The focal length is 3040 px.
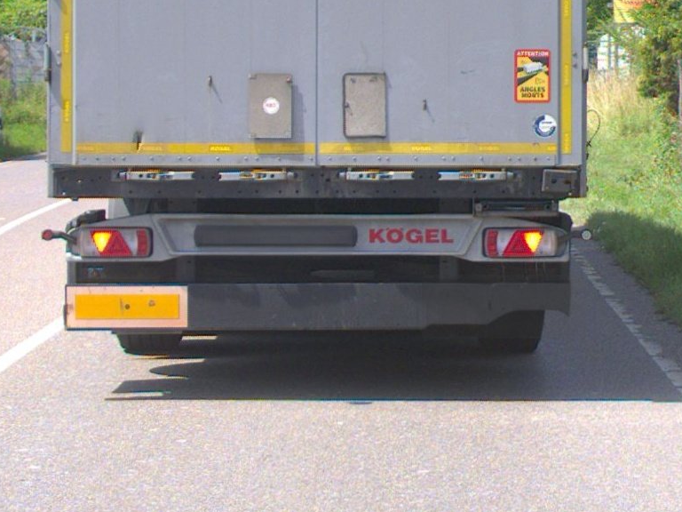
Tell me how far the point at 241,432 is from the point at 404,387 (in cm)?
193

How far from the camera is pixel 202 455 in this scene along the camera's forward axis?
1255cm

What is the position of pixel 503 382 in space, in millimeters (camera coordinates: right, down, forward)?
(829, 641, 15602)

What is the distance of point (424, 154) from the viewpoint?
13.9m

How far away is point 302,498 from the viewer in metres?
11.2

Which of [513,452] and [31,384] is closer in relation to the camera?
[513,452]

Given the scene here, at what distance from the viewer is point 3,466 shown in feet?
40.2

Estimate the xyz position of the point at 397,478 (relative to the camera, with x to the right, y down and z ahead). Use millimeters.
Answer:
(218, 855, 11827)

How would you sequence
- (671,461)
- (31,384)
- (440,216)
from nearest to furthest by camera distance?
1. (671,461)
2. (31,384)
3. (440,216)

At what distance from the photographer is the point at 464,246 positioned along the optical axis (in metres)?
14.2

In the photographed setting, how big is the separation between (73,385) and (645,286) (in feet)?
26.4

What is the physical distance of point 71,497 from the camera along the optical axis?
37.2 ft

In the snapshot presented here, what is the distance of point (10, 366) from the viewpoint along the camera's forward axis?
16.3m

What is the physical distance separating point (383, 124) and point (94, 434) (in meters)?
2.02

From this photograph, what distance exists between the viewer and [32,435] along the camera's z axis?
13207 mm

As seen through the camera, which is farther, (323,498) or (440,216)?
(440,216)

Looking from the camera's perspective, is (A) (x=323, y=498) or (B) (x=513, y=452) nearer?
(A) (x=323, y=498)

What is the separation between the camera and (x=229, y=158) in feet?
46.0

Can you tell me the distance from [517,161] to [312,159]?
95 cm

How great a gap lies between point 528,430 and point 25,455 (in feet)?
7.81

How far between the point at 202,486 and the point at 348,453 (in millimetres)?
1098

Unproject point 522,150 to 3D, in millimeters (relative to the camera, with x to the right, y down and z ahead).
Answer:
(838, -480, 14011)

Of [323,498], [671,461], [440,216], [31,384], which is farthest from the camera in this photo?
[440,216]
